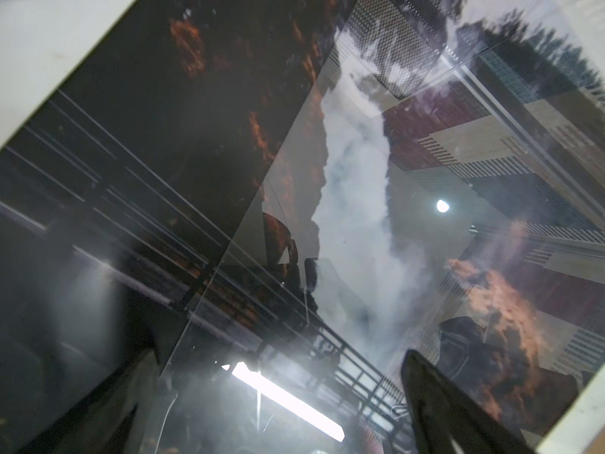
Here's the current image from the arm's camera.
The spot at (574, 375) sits 148 mm from the camera.
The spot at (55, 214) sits 78 mm from the camera.
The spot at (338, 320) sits 111 mm from the camera.
